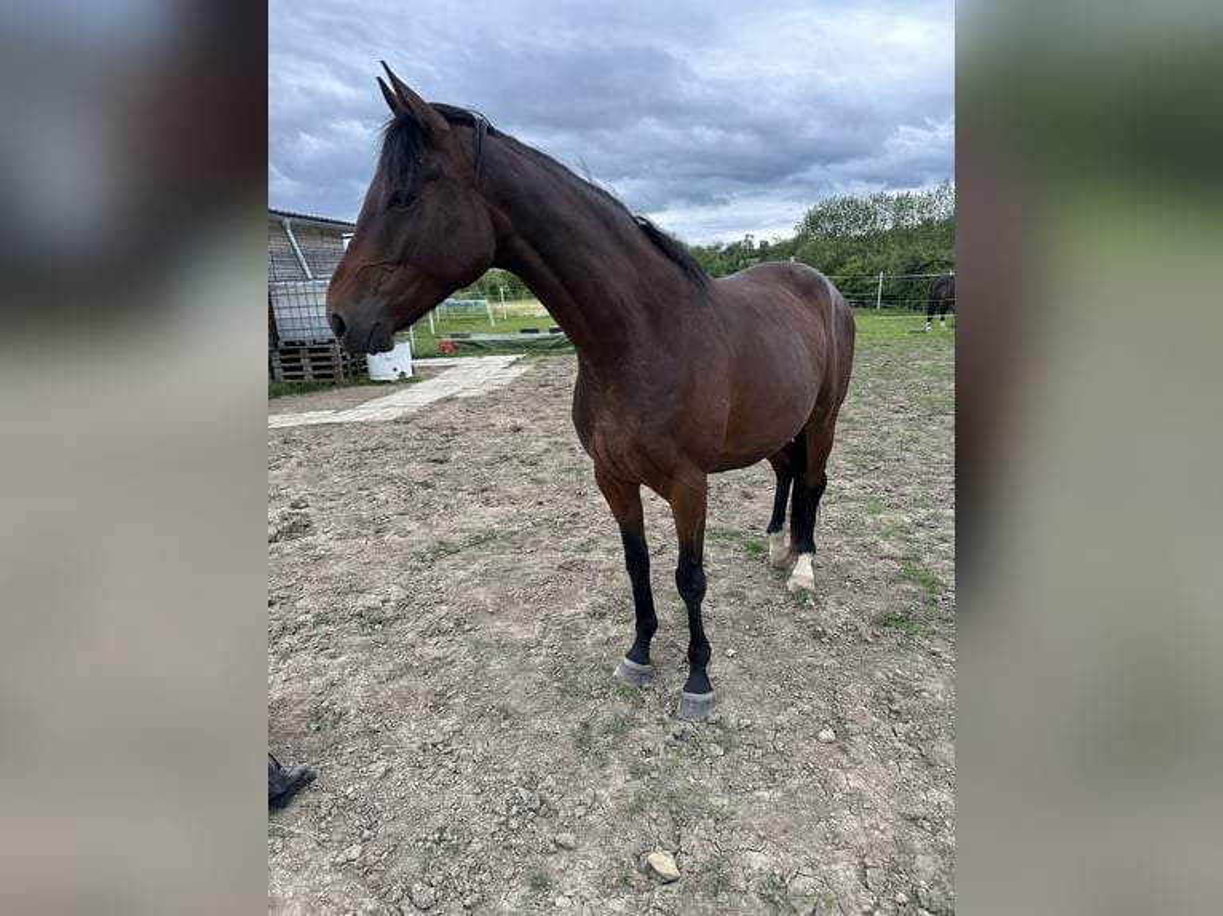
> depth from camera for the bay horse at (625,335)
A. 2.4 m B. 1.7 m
A
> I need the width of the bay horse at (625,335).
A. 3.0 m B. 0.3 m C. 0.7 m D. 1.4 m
C
